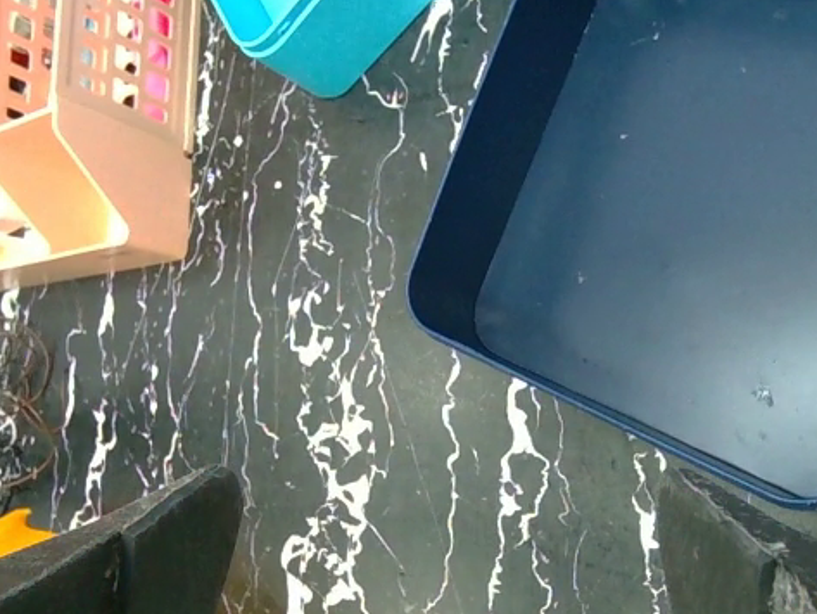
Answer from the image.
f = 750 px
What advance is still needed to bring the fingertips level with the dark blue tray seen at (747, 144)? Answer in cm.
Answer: Roughly 18.2cm.
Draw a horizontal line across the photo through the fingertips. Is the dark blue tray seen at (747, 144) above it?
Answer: Yes.
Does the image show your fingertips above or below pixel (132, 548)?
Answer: Above.
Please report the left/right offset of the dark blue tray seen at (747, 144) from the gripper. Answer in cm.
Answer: Right: 11.6cm.
